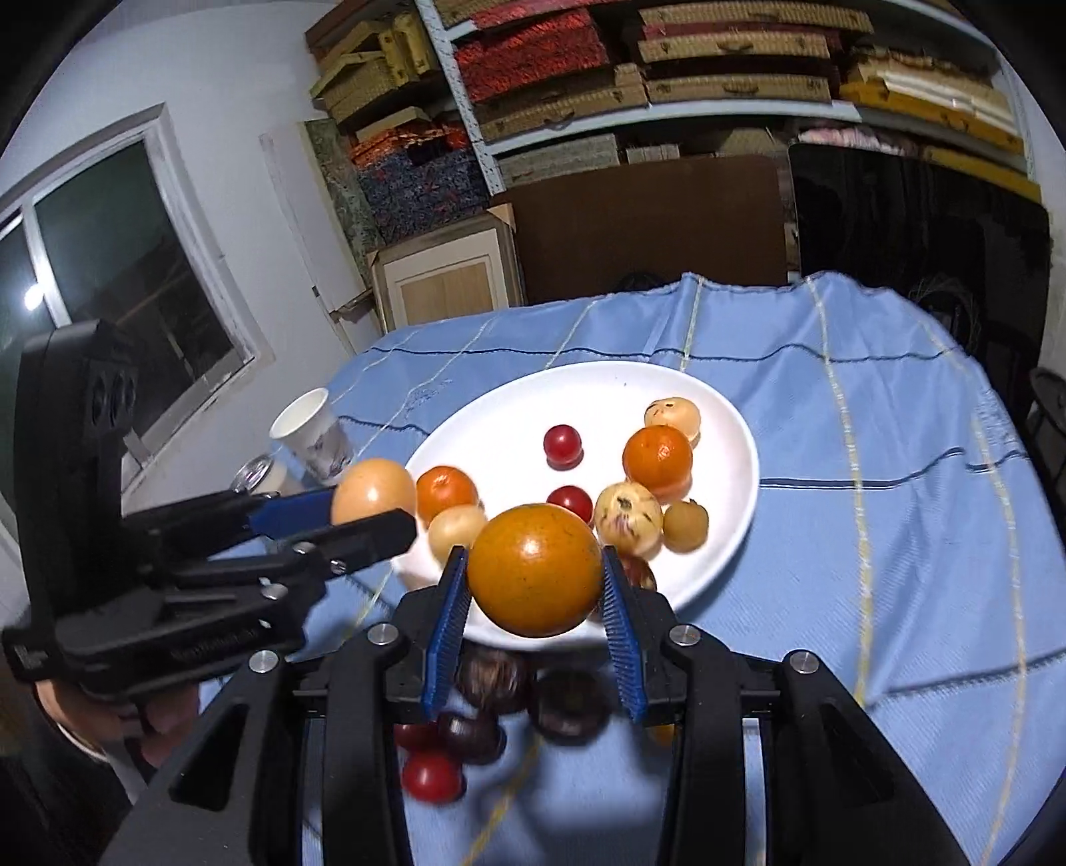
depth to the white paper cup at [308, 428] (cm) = 35.0
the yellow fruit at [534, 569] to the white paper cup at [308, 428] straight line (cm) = 33.7
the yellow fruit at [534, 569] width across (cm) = 3.5
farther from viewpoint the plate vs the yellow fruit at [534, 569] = plate
